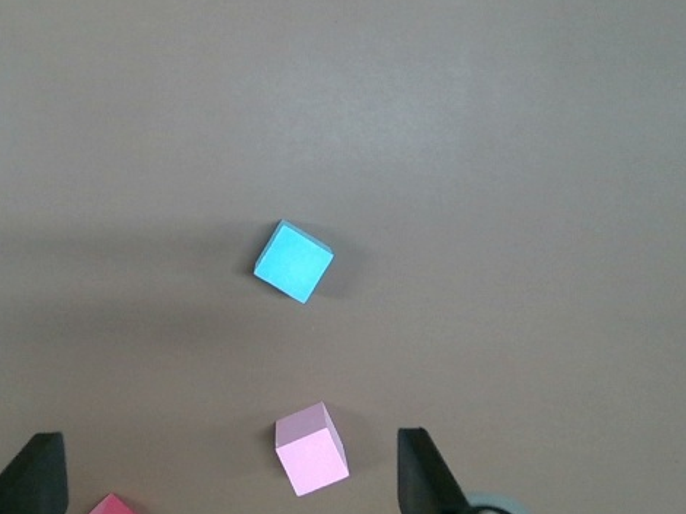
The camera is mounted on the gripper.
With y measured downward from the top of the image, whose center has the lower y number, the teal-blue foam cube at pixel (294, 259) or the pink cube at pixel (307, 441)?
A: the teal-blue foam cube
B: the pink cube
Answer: A
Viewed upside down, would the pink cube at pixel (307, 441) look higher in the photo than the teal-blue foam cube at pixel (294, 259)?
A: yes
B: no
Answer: A
